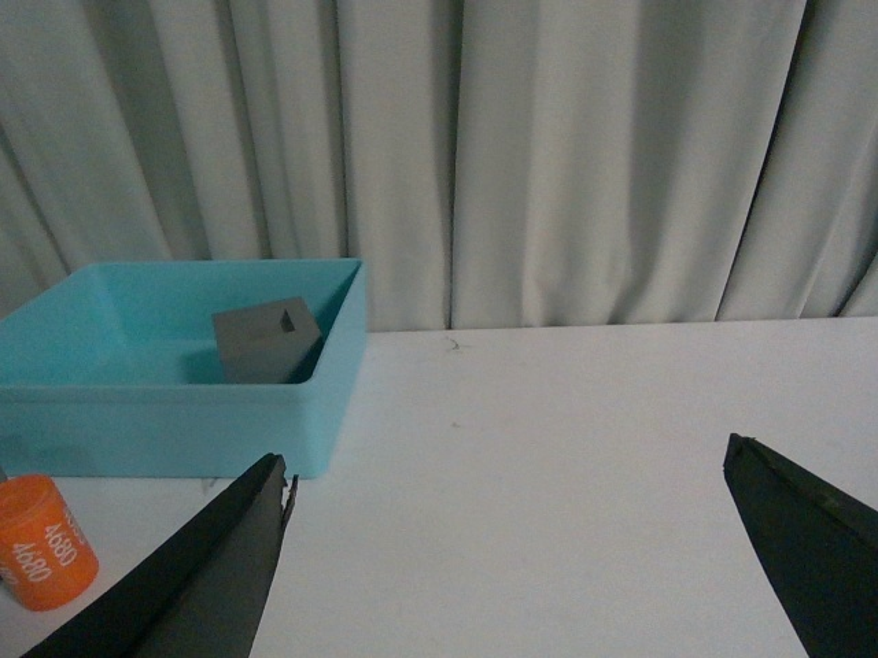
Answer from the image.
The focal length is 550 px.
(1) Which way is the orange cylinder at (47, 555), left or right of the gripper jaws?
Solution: Left.
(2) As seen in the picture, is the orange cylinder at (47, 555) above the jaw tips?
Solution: No.
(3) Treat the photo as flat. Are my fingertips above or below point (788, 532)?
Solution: Above.
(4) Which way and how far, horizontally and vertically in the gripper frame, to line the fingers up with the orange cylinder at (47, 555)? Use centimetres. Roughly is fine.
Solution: 26 centimetres to the left and 22 centimetres down.
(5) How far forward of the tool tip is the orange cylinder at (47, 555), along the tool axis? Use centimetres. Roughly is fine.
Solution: 15 centimetres.
